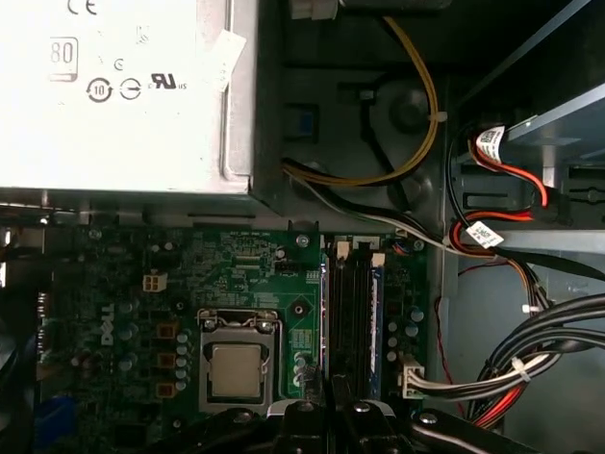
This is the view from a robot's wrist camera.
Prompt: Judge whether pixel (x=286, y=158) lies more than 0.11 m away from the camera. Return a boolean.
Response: true

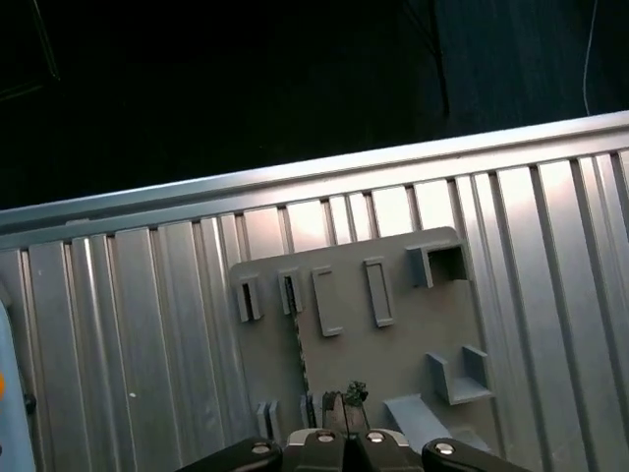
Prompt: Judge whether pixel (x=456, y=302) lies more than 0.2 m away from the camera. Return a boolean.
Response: true

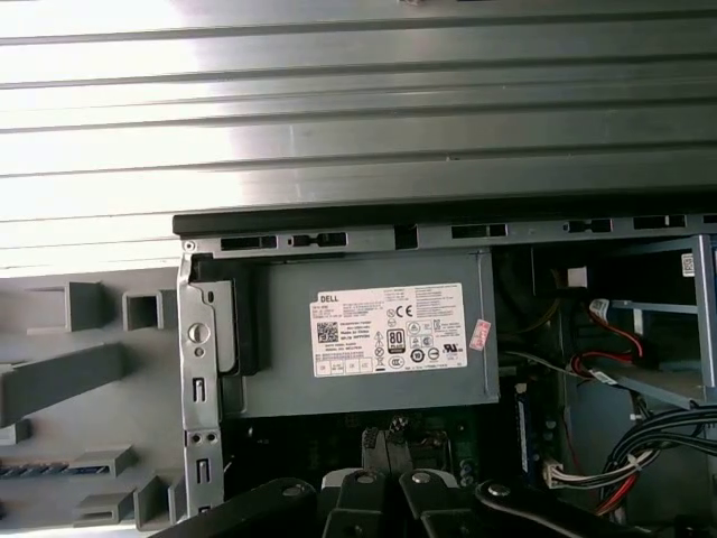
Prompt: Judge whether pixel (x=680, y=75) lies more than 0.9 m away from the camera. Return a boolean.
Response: false

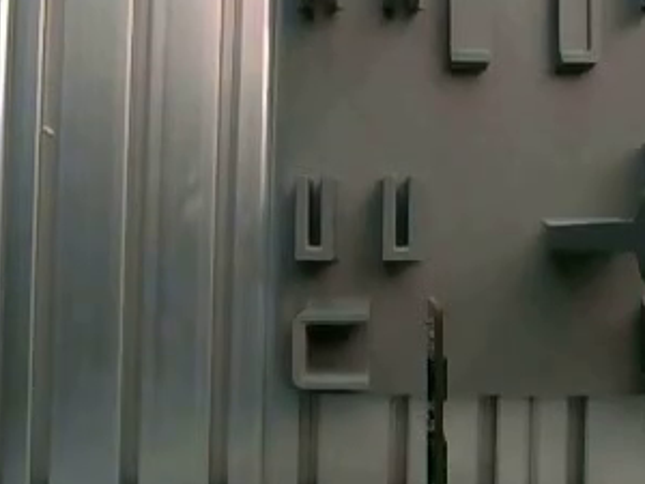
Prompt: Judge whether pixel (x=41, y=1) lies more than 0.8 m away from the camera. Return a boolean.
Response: false

